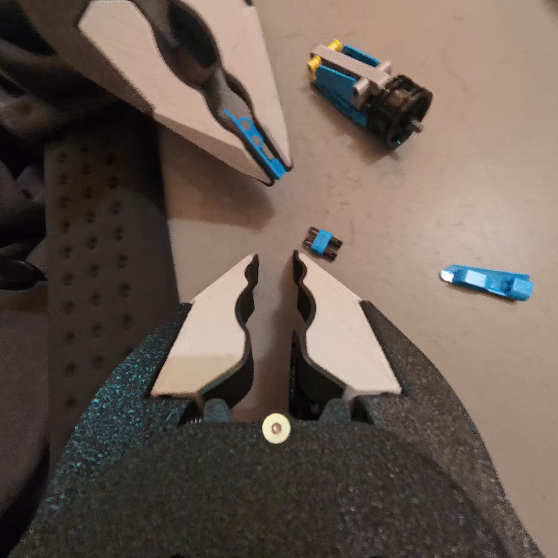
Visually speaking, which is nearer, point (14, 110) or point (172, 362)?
point (172, 362)

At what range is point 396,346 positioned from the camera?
75 millimetres

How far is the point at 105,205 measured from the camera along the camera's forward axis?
0.175m

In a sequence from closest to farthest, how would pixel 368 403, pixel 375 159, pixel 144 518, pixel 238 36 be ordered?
pixel 144 518 < pixel 368 403 < pixel 238 36 < pixel 375 159

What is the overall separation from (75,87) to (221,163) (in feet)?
0.413

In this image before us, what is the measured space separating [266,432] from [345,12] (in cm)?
27.7

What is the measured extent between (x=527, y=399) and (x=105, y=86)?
25.2cm

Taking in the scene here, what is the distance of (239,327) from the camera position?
82mm

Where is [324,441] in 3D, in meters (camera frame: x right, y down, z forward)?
(0.010, 0.034, 0.049)

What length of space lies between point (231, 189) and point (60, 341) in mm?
160

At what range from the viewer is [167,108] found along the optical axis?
111 mm

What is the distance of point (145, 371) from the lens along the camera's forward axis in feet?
0.222

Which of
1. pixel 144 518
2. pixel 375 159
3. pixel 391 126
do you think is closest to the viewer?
pixel 144 518

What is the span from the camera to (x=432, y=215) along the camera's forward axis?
0.142 metres

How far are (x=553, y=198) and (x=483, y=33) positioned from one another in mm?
120

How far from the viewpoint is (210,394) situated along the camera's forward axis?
64 millimetres

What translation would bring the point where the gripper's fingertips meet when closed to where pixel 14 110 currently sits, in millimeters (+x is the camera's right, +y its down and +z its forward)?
(-211, -120, 36)

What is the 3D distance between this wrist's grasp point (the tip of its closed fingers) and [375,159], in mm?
92

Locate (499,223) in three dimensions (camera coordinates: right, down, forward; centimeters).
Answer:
(12.5, -3.2, 13.3)

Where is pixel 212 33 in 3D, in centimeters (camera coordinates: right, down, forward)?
(-2.9, -10.6, 10.1)

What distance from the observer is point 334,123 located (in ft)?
0.548

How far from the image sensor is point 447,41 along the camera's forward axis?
158 mm

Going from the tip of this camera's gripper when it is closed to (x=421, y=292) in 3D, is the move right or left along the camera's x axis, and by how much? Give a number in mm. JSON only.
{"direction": "right", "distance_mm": 84}

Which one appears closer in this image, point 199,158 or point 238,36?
point 238,36

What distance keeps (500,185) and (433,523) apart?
0.560 feet

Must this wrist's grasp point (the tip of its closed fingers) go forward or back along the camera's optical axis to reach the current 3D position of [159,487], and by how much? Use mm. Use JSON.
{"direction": "back", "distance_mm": 109}

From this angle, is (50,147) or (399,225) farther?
(50,147)
